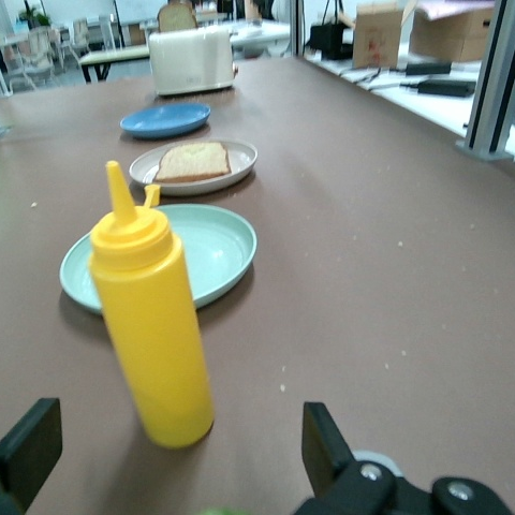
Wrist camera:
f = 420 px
Pushed sideways the long way to the frame's border, which border does the yellow squeeze bottle at (x=137, y=265) hit, right or left?

right

If a curtain were drawn across the photo starting from the right edge, would the yellow squeeze bottle at (x=137, y=265) be hidden before the centre is?

no

